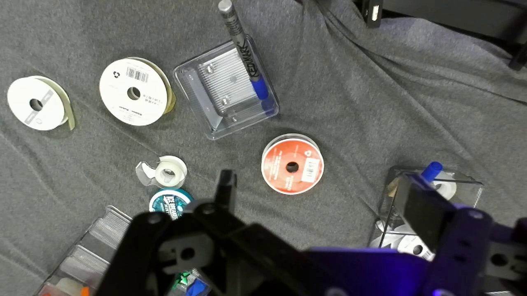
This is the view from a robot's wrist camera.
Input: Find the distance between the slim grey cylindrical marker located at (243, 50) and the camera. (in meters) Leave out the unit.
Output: 0.334
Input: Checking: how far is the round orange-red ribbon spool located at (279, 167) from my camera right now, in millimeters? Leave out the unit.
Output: 498
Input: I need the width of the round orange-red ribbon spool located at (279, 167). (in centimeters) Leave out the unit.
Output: 10.3
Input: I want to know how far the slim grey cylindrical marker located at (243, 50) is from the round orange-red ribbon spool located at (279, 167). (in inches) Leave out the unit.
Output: 8.7
